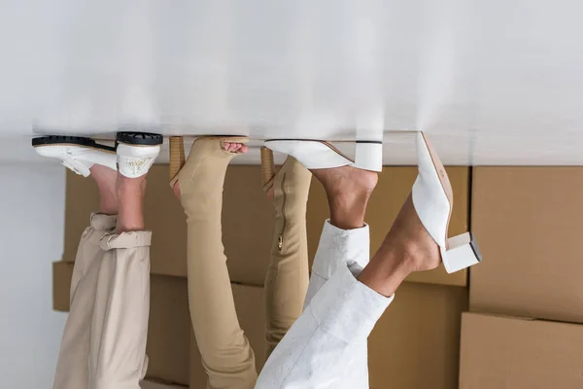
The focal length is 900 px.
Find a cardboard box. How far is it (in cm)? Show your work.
Location: (389, 211)
Endpoints: (309, 207), (468, 219)
Span in the image = sqrt((468 - 309)^2 + (219 - 207)^2) = 159 px
Real span ≈ 39.0 cm
Distance from the camera = focal length * real span / span in the image = 900 * 39.0 / 159 = 220.8 cm
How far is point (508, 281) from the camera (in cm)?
207.4
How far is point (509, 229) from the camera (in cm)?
208.1
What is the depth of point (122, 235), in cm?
182.5
